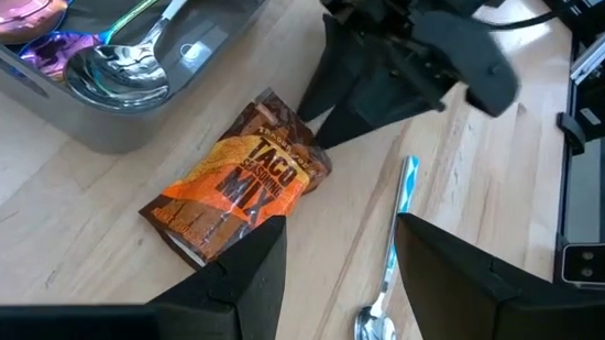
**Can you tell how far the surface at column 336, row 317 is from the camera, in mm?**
240 millimetres

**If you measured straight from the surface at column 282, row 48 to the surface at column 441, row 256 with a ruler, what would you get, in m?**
0.240 metres

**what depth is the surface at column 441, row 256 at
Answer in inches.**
3.0 inches

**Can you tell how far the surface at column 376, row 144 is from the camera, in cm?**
30.0 centimetres

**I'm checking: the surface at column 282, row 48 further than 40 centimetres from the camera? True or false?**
false

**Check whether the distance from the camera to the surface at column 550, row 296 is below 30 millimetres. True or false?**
false

